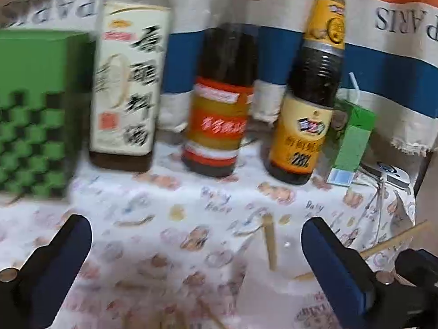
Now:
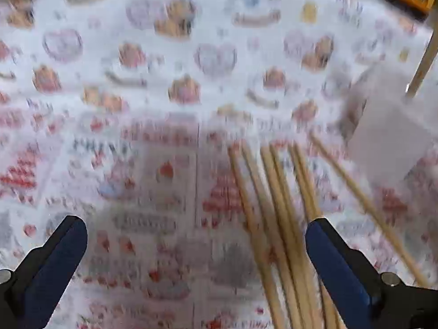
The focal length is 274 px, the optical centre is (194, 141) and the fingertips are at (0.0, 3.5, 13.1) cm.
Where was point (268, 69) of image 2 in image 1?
[151, 255]
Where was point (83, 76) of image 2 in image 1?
[10, 253]
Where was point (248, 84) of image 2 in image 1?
[137, 266]
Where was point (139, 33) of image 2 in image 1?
[46, 231]
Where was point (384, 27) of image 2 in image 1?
[256, 206]
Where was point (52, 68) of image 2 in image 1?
out of view
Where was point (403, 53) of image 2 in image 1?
[283, 218]
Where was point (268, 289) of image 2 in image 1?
out of view
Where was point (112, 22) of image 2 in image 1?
[26, 221]
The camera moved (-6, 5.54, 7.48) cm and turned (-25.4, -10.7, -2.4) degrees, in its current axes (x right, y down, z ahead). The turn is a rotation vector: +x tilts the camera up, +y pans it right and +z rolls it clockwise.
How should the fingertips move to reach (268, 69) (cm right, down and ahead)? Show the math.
Match in image 1: (151, 255)
Lens distortion: too large to triangulate
Depth by eye ≈ 23.6 cm
Right of the camera ≈ 6.7 cm
Down from the camera ≈ -6.5 cm
Offset = (right, down, depth) - fingertips = (6.7, -6.5, 23.6) - (0.0, 3.5, 13.1) = (6.7, -10.0, 10.5) cm
Between the fingers? no
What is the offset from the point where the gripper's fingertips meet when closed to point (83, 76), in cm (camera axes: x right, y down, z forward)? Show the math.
Match in image 1: (10, 253)
Lens distortion: too large to triangulate
Depth by eye ≈ 22.8 cm
Right of the camera ≈ -10.0 cm
Down from the camera ≈ -5.9 cm
Offset = (right, down, depth) - fingertips = (-10.0, -5.9, 22.8) - (0.0, 3.5, 13.1) = (-10.0, -9.4, 9.7) cm
Between the fingers? no
